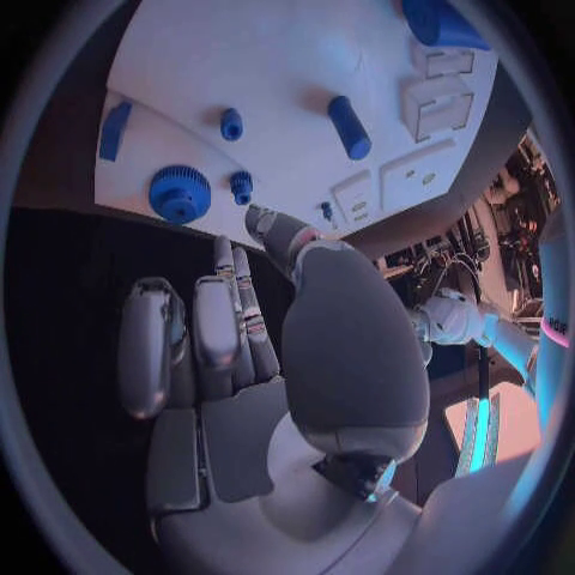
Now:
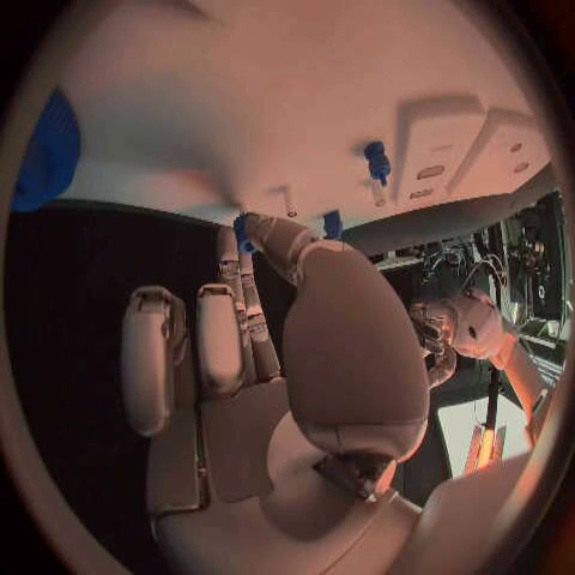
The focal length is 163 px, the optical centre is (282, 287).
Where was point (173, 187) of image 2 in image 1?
[231, 228]
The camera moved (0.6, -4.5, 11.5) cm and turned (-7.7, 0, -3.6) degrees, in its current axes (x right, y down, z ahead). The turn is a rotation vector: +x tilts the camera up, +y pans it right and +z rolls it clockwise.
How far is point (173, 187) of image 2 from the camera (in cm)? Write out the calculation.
Same point in image 1: (231, 228)
Lens distortion: too large to triangulate
Estimated depth ≈ 8.1 cm
